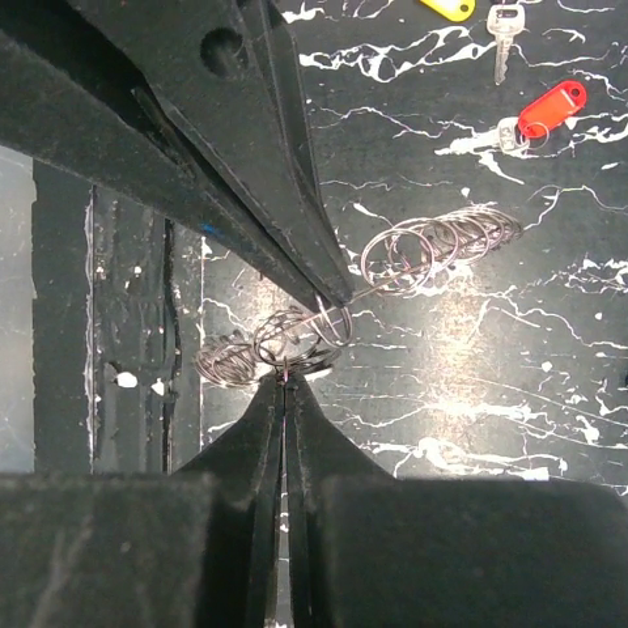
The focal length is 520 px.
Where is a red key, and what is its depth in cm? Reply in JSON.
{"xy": [565, 98], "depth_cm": 34.6}
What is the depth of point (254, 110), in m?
0.097
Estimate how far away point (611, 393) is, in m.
0.355
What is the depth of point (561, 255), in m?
0.356
